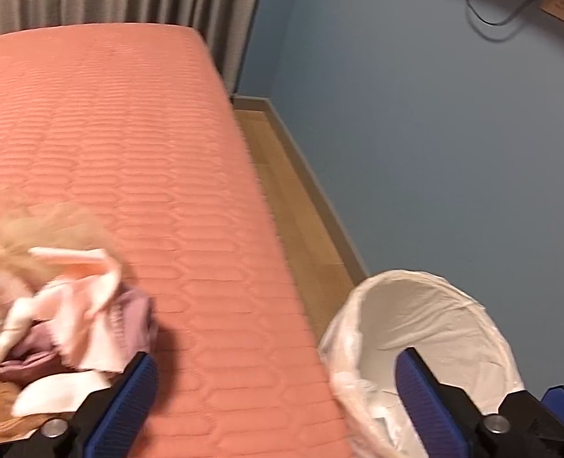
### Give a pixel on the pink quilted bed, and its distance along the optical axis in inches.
(51, 158), 15.8 inches

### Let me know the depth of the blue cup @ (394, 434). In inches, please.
This photo doesn't show any blue cup.

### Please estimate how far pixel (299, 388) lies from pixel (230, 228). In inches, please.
7.6 inches

